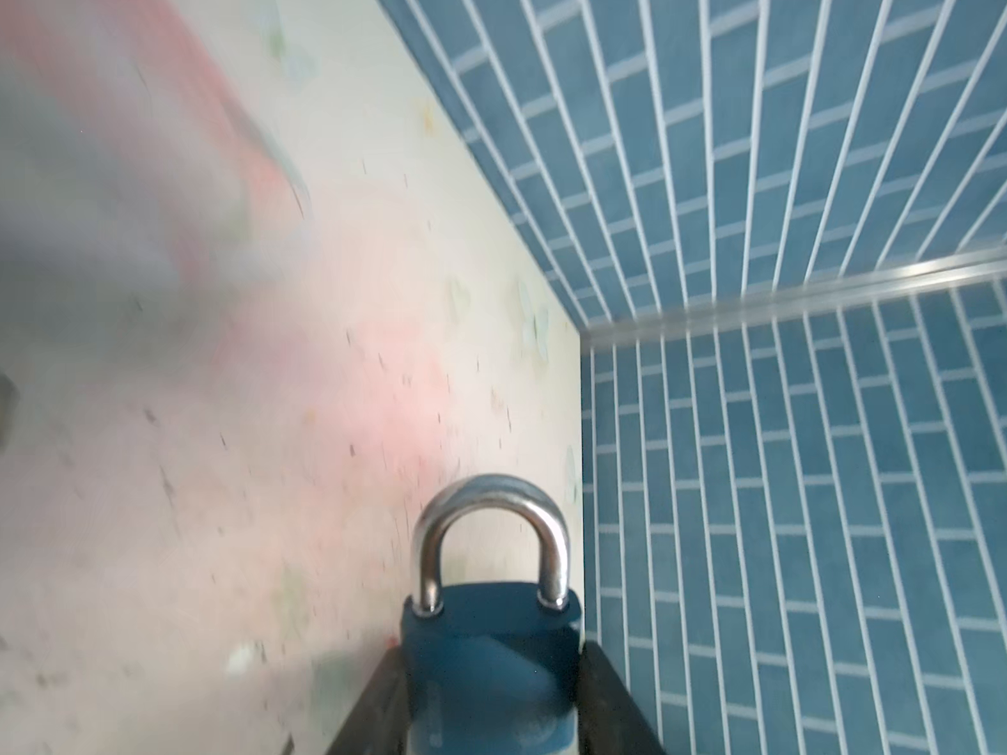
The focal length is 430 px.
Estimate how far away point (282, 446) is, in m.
0.210
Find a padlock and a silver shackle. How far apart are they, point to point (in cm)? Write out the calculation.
Padlock: pixel (490, 638), depth: about 8.4 cm
Silver shackle: pixel (469, 499), depth: about 8.3 cm
Gap in the image plane: about 2.6 cm
Depth gap = 8.4 - 8.3 = 0.1 cm
Distance = sqrt(gap in the image plane^2 + depth gap^2) = sqrt(2.6^2 + 0.1^2) = 2.6 cm
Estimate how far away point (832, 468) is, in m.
0.592
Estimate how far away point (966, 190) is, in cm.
47.9
